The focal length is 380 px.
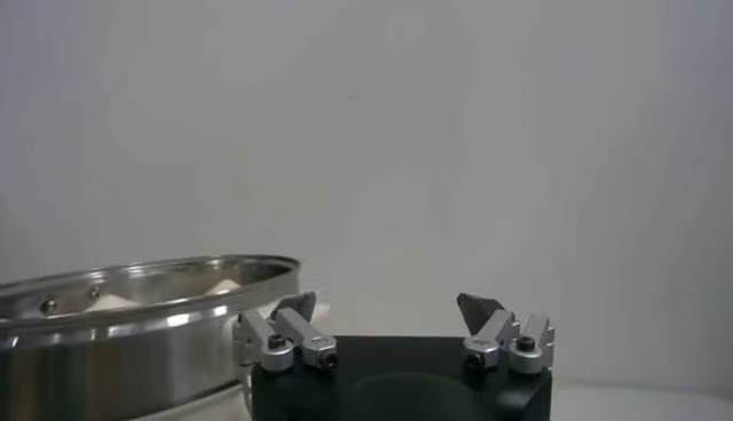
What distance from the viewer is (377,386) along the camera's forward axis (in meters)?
0.14

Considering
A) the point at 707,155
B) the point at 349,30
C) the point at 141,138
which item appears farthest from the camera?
the point at 141,138

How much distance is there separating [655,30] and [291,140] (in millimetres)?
549

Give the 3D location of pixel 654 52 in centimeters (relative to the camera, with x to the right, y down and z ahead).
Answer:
(37.2, -21.0, 48.7)

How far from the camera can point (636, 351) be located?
0.51m

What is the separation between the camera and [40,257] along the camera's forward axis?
0.84 meters

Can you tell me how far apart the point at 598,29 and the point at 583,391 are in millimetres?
499

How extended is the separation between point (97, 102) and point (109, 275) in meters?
0.51

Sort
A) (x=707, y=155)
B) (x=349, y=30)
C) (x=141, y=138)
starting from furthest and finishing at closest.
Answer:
(x=141, y=138)
(x=349, y=30)
(x=707, y=155)

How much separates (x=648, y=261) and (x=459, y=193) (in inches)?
10.47

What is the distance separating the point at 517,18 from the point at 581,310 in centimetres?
42.5

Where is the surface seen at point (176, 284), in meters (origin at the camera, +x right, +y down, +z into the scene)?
(-0.252, 0.094, 0.485)

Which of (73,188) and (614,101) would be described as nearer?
(614,101)

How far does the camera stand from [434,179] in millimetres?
581

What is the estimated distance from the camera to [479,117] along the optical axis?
0.56m

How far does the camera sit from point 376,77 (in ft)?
1.97

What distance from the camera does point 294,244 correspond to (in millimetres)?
654

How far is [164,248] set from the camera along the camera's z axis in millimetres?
739

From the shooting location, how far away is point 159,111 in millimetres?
736

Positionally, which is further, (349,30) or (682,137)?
(349,30)

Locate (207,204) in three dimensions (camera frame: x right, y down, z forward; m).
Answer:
(-0.308, -0.015, 0.707)

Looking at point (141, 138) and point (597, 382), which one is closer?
point (597, 382)

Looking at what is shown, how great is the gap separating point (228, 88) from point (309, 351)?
0.66 meters
